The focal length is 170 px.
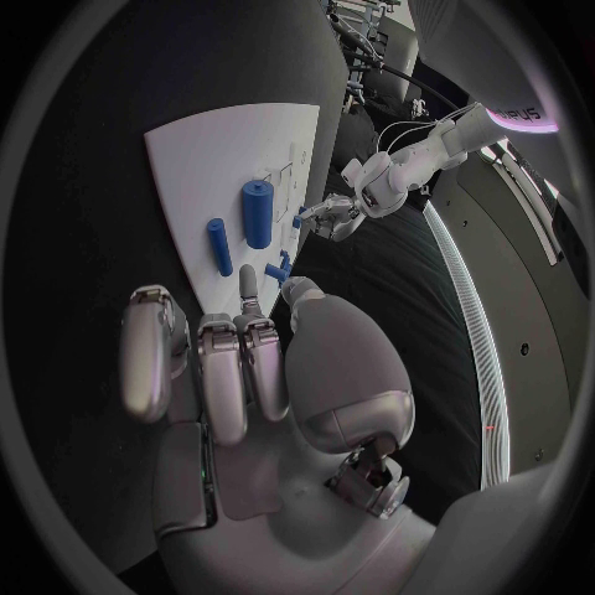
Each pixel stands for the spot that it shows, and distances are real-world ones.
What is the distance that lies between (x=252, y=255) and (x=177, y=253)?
0.133 meters

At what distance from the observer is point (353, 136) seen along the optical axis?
3.721 ft

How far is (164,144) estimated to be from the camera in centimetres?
6.3

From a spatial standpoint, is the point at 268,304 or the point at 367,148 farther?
the point at 367,148

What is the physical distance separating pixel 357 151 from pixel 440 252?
5.222 feet

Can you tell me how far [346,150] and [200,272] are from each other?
62.53 inches

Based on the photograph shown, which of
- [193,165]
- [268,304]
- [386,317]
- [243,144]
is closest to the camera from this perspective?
[193,165]

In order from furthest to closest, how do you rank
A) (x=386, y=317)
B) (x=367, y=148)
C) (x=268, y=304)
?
(x=367, y=148), (x=386, y=317), (x=268, y=304)

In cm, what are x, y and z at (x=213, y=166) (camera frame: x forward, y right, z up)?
(10.9, -6.4, 8.4)

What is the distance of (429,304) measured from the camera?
1.155m

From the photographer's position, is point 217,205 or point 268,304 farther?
point 268,304

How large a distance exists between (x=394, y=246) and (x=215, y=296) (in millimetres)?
1776

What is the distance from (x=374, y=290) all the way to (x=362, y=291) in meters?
0.114

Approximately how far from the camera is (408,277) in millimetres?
1276

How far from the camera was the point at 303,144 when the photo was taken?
0.878ft

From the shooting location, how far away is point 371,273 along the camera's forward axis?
48.00 inches

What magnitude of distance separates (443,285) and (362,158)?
132.1 cm

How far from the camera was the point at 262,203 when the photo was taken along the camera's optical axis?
156 millimetres

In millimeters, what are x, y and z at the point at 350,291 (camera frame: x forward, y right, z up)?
(1096, 385, 30)

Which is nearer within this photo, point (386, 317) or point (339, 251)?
point (386, 317)

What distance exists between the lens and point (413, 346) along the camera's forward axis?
0.940 m

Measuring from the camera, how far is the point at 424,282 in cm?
129.2

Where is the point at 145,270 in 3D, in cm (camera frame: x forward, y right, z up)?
(8.5, -9.9, 1.4)
